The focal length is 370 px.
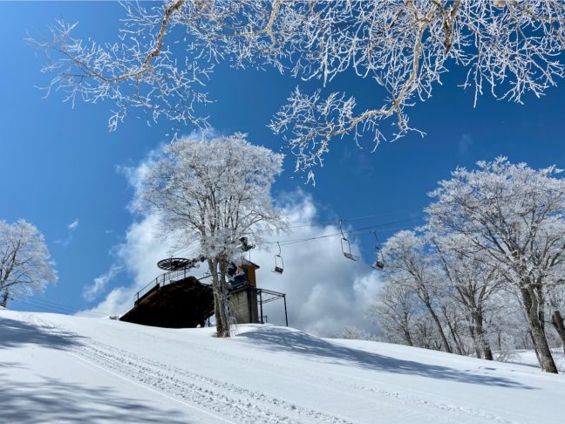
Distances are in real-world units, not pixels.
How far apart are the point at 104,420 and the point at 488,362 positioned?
18.1m

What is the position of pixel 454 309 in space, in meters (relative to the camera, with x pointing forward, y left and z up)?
(30.07, -14.10, -7.97)

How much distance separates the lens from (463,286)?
83.9 feet

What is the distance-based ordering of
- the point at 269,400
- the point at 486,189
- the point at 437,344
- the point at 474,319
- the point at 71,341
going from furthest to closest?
the point at 437,344, the point at 474,319, the point at 486,189, the point at 71,341, the point at 269,400

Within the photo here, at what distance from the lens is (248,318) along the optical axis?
994 inches

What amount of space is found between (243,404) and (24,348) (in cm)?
561

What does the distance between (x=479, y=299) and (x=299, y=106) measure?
1027 inches

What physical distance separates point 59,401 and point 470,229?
20.0 meters

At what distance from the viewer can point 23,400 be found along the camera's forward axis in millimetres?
3762

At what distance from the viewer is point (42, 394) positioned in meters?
4.02

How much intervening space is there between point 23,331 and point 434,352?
56.2 feet

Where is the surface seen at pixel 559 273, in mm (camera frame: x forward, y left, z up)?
(16489, -12434, -2765)

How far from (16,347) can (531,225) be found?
20683mm

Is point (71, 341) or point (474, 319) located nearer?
point (71, 341)

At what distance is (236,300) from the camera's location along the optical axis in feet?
86.9

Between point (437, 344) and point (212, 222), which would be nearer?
point (212, 222)

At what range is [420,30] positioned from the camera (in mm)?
3339

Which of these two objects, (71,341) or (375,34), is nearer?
(375,34)

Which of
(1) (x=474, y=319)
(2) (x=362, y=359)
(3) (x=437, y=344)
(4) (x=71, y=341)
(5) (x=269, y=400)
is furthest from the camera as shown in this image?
(3) (x=437, y=344)

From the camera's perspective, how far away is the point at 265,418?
4.03 m

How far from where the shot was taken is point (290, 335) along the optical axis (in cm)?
1692

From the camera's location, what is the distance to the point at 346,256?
15.2 meters

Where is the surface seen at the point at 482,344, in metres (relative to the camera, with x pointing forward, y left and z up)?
(24.89, -13.57, -8.97)
